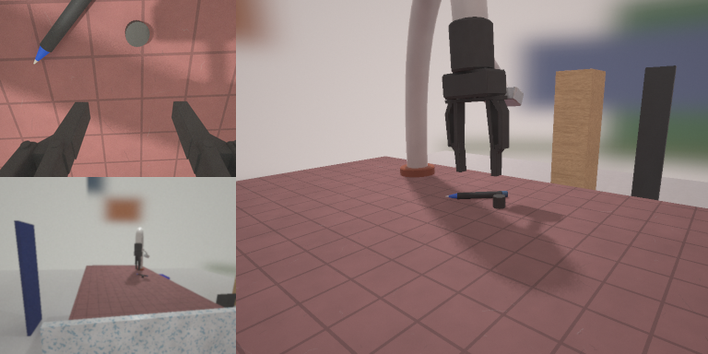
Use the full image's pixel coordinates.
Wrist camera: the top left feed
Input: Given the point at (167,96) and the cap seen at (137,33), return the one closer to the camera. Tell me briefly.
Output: Pretty sure it's the cap seen at (137,33).
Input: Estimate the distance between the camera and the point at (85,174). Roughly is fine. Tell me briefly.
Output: Somewhere near 26 centimetres.
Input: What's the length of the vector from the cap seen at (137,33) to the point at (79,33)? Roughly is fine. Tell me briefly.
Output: approx 6 centimetres
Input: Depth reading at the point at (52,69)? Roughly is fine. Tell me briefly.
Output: It's roughly 19 centimetres from the lens.
